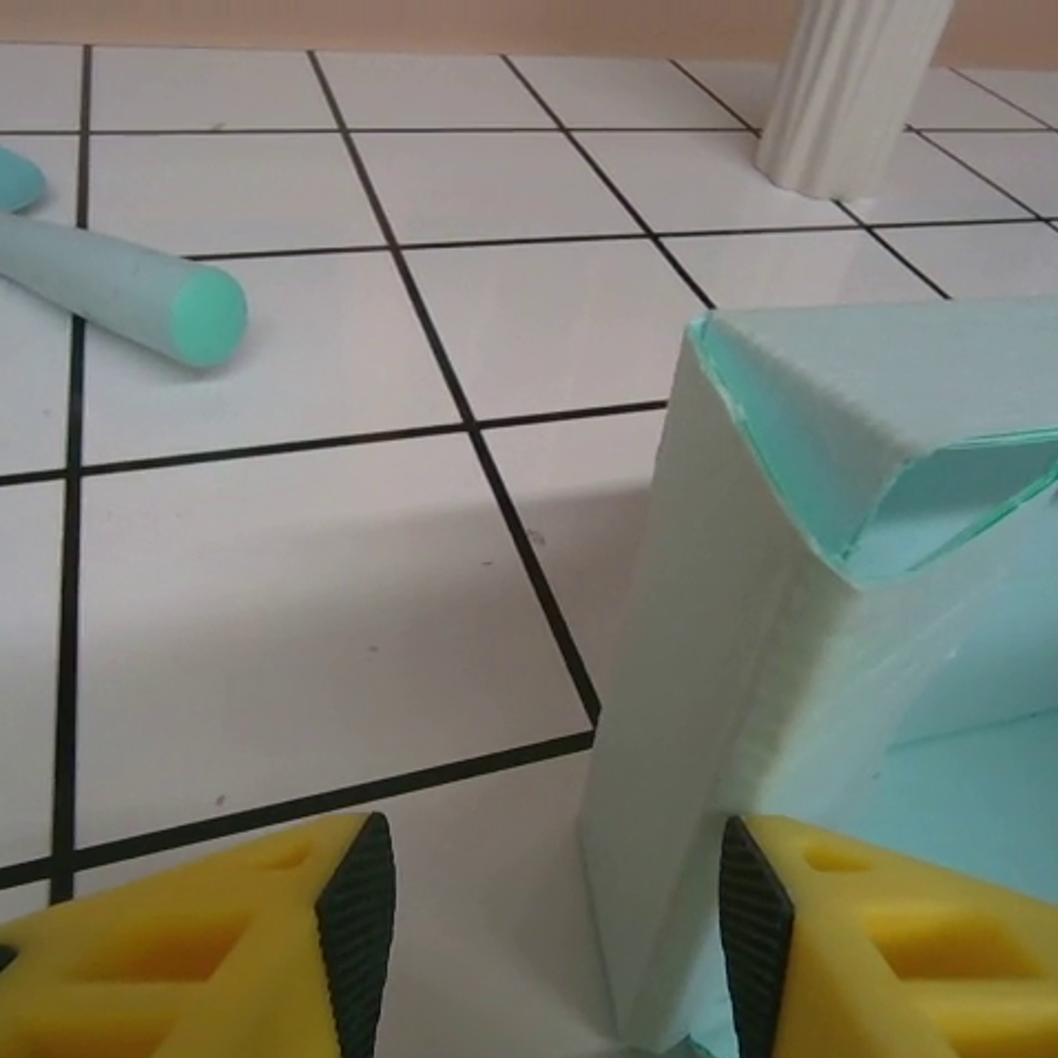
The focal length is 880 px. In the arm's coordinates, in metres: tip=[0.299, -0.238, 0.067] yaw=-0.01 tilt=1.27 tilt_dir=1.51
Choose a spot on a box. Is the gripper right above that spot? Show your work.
Box: pixel (944, 620)
Where the gripper would land: (497, 1037)
Gap right in the picture ≈ 0.039 m
Gap up in the picture ≈ 0.018 m
Picture right, in the arm's axes = (cos(yaw), sin(yaw)) = (cos(-0.01), sin(-0.01)) = (1.000, -0.010)
Picture up, in the arm's axes = (-sin(yaw), cos(yaw)) = (0.010, 1.000)
Move = gap right * picture right + gap up * picture up = 0.039 * (1.000, -0.010) + 0.018 * (0.010, 1.000) = (0.039, 0.018) m
Goal = tip + move = (0.299, -0.238) + (0.039, 0.018) = (0.338, -0.220) m
Length of the move = sqrt(0.039^2 + 0.018^2) = 0.043 m
Lined up (within 0.02 m)? 0.043 >= 0.02, so no
